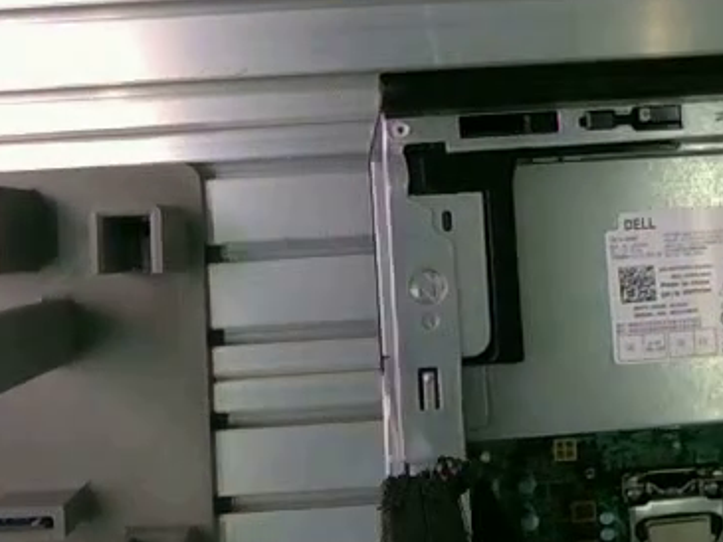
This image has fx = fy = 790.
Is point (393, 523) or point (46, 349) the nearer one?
Point (393, 523)
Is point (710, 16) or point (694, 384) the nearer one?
Point (694, 384)
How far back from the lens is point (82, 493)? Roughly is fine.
37 cm
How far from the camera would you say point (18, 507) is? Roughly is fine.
35 cm
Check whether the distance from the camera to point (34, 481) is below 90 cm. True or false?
True
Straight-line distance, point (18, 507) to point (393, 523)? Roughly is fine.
26 cm
